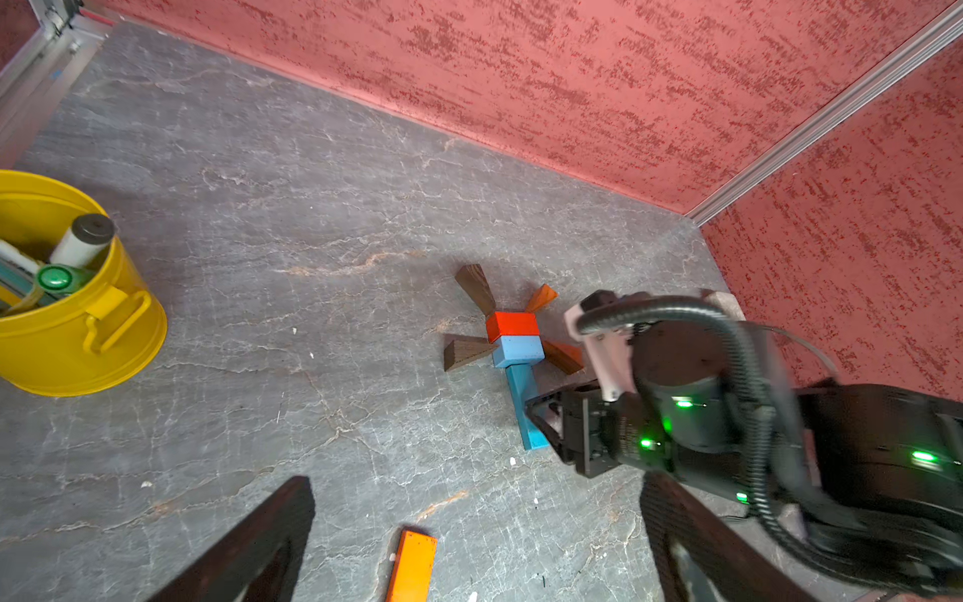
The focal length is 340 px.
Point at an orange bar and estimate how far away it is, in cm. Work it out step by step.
Pixel: (416, 548)
Edges: (394, 565), (431, 574)
Size in pixels = sqrt((431 - 394)^2 + (574 - 565)^2) = 38 px
Actual size ≈ 3.1 cm
Distance from the camera = focal length * actual size / size in pixels = 340 * 3.1 / 38 = 27.7 cm
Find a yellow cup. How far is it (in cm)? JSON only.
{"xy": [82, 343], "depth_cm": 20.5}
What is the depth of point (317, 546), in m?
0.266
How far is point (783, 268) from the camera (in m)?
0.731
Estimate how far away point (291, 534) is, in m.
0.085
